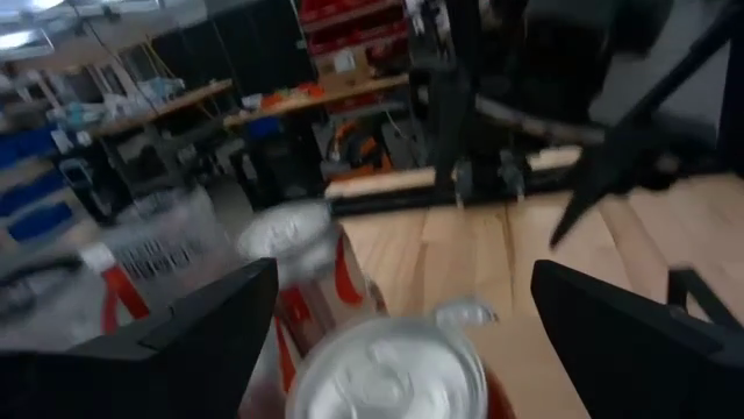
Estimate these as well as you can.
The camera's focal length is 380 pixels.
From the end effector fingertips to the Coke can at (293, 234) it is 11 centimeters.
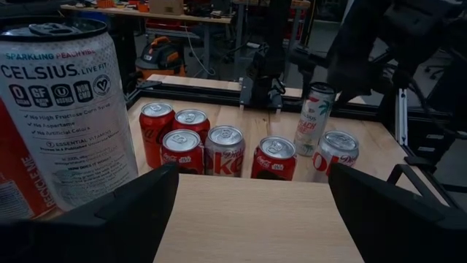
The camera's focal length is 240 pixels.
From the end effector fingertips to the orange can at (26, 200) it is 19 centimeters.
